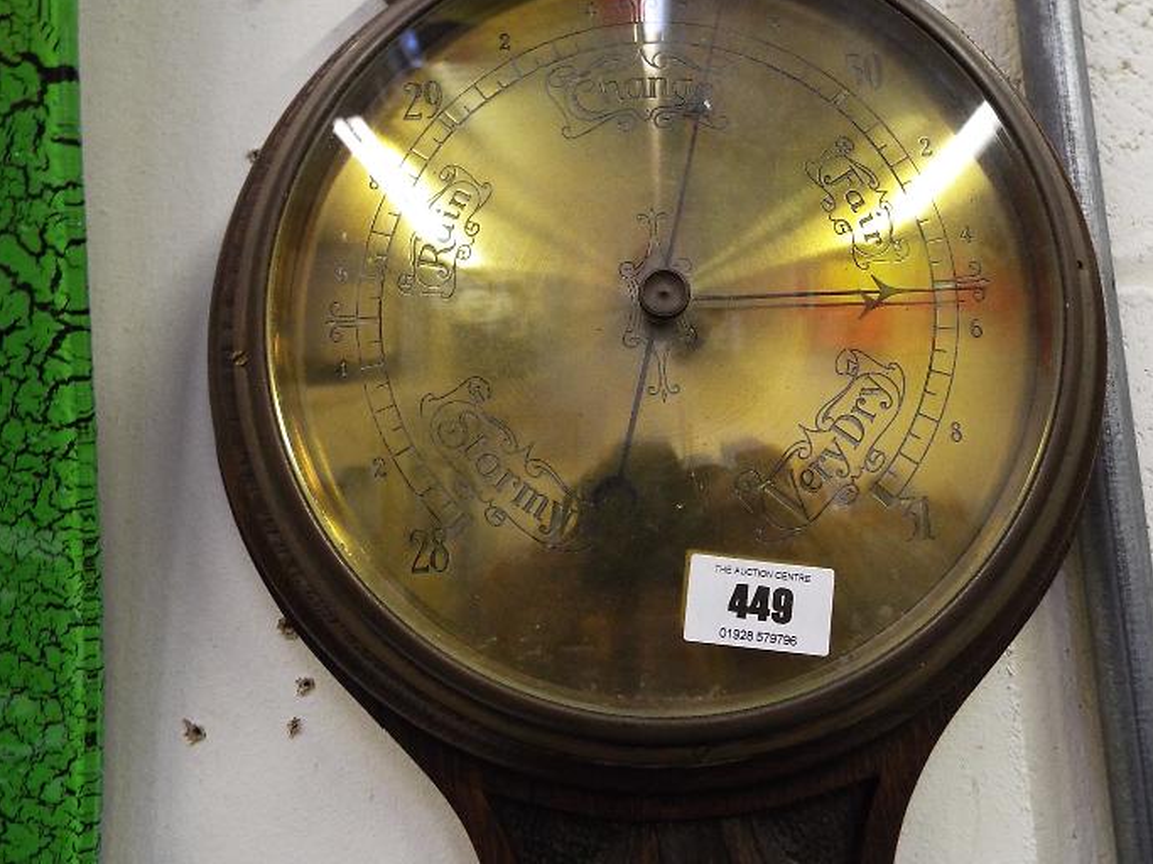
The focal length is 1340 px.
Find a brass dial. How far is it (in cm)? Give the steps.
Pixel: (655, 340)
Endpoints: (216, 373), (1094, 299)
Span in pixels = sqrt((1094 - 216)**2 + (373 - 299)**2) = 881 px
Real span ~ 21.5 cm
Distance from the camera = focal length * real span / span in pixels = 1340 * 21.5 / 881 = 32.7 cm
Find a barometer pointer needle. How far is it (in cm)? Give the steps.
Pixel: (667, 255)
Endpoints: (620, 478), (718, 9)
Span in pixels = sqrt((718 - 620)**2 + (478 - 9)**2) = 479 px
Real span ~ 11.9 cm
Distance from the camera = focal length * real span / span in pixels = 1340 * 11.9 / 479 = 33.3 cm
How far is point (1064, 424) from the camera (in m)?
0.320
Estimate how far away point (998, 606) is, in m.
0.313
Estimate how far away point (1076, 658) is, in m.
0.355
